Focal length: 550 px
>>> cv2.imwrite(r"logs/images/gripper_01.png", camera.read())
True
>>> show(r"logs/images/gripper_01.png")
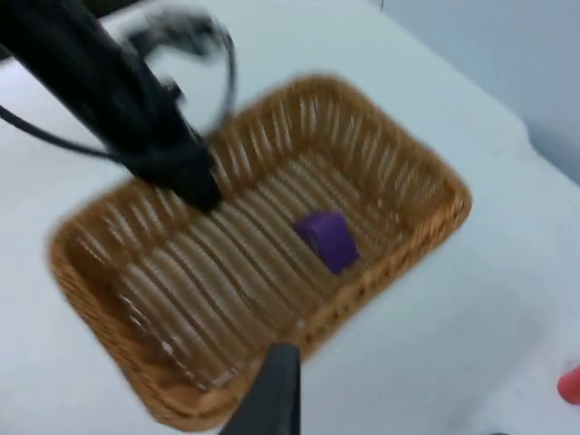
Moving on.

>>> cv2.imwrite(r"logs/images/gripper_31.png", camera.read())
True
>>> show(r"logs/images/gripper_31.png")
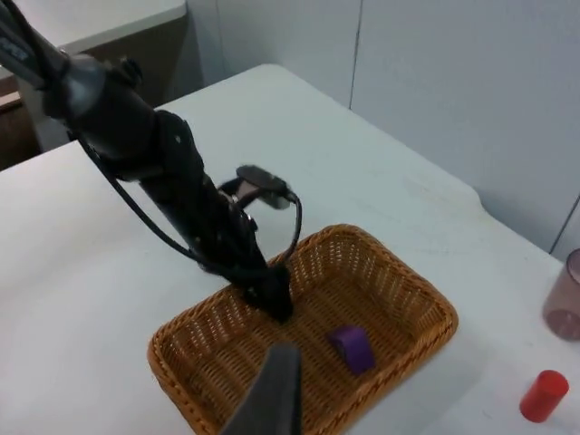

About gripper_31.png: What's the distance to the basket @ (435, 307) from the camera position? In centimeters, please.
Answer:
61.1
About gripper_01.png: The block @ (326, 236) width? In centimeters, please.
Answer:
4.6
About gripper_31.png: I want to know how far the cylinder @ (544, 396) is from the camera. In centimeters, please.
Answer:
55.0
